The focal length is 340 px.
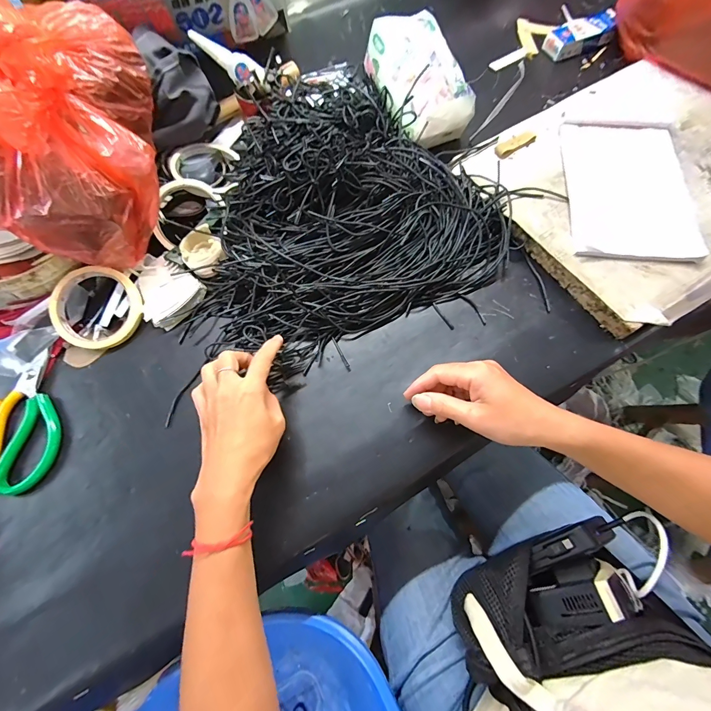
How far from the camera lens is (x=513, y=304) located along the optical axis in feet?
1.270

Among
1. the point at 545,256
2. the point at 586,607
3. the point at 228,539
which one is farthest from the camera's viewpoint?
the point at 545,256

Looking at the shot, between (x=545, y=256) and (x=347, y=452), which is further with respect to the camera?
(x=545, y=256)

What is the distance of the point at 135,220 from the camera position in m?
0.390

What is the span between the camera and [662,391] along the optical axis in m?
1.021

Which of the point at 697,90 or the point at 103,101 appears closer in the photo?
the point at 103,101

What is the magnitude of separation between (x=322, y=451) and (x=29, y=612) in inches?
11.23

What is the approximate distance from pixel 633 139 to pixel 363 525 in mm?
569

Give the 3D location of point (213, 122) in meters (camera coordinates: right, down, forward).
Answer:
(-0.194, -0.319, 0.466)

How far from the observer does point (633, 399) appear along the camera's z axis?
39.53 inches

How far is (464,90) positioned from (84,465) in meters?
0.611

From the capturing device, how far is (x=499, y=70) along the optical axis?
0.544 metres

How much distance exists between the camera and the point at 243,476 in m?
0.267

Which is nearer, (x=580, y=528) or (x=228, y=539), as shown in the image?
(x=228, y=539)

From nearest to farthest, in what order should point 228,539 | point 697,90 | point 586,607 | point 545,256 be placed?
1. point 228,539
2. point 586,607
3. point 545,256
4. point 697,90

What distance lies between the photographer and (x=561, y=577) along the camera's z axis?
1.125 feet

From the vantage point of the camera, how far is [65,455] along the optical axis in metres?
0.352

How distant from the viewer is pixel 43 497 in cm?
33.7

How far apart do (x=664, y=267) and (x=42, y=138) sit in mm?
612

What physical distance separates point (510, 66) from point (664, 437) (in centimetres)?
101.7

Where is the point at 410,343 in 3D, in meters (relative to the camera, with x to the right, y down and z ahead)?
(0.061, -0.014, 0.375)

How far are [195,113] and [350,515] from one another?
1.667 ft

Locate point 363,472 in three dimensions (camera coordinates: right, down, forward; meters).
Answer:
(0.008, 0.113, 0.330)
